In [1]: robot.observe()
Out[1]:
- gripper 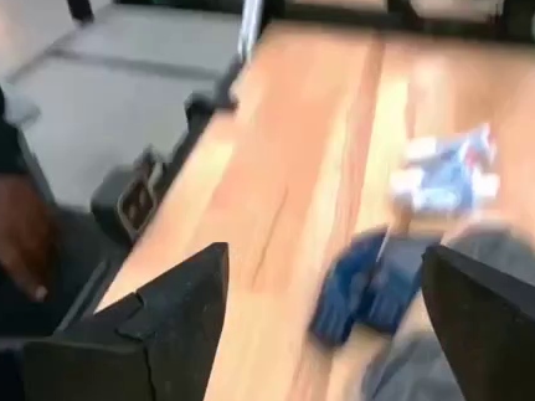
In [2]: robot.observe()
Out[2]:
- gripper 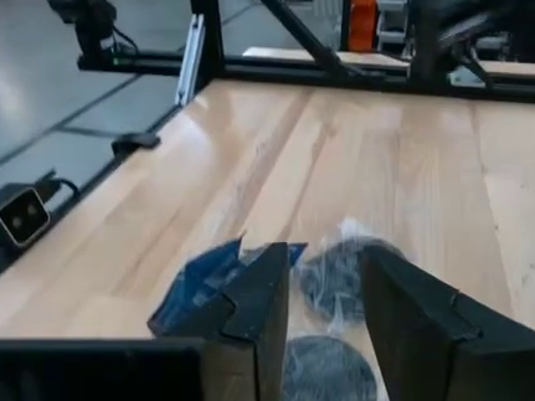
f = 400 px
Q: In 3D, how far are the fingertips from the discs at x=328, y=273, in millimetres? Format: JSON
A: {"estimate_mm": 217}
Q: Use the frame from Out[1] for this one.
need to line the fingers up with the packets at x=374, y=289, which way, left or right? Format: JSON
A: {"estimate": "right"}
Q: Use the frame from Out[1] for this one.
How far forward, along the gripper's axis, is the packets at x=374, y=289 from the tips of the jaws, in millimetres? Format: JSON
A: {"estimate_mm": 151}
